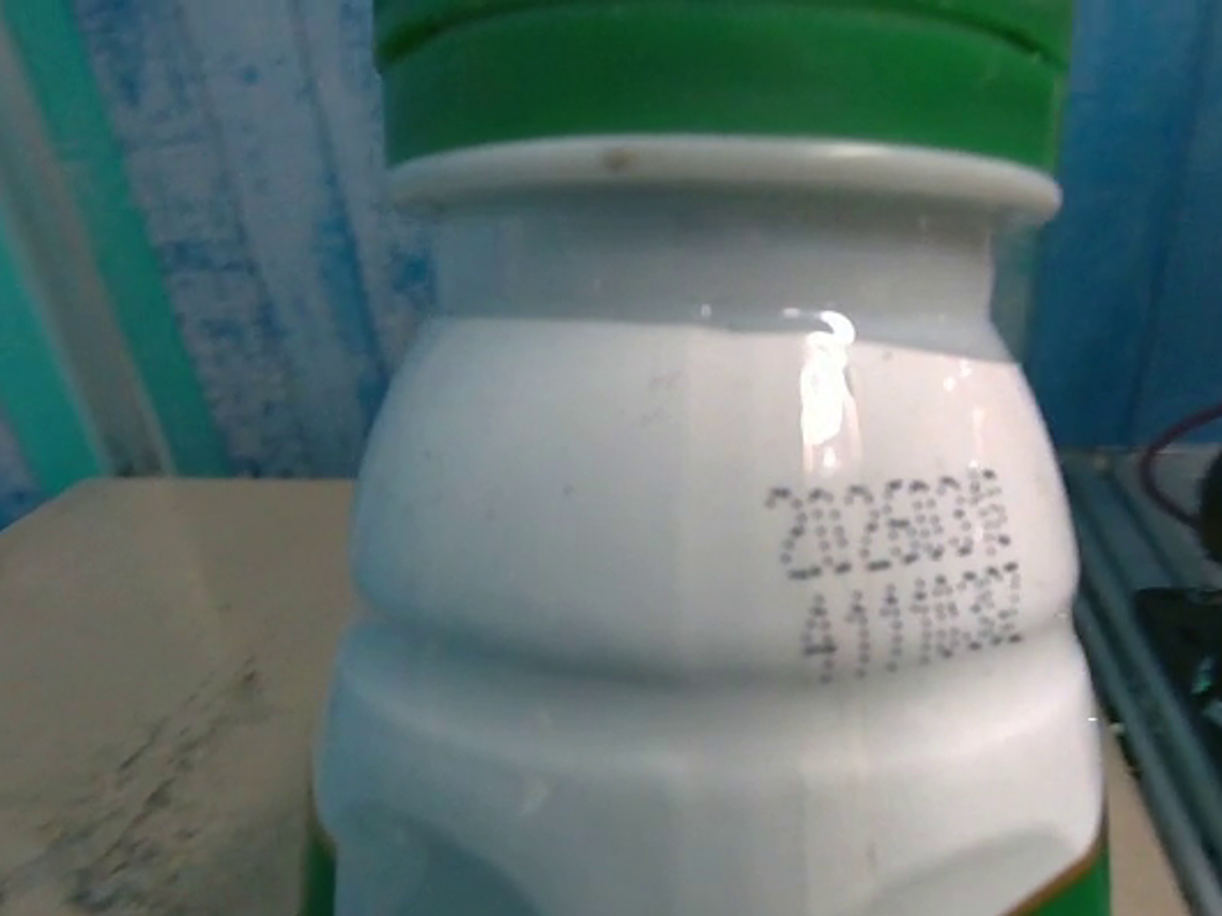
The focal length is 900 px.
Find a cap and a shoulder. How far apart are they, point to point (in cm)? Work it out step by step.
Cap: pixel (721, 70), depth ≈ 5.6 cm
Shoulder: pixel (709, 495), depth ≈ 5.7 cm
Offset in the image plane ≈ 2.7 cm
Depth offset = 5.7 - 5.6 = 0.1 cm
Straight-line distance = sqrt(offset in the image plane^2 + depth offset^2) = sqrt(2.7^2 + 0.1^2) = 2.7 cm
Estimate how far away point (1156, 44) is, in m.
0.531
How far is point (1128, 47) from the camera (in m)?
0.534
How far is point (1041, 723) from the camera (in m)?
0.065
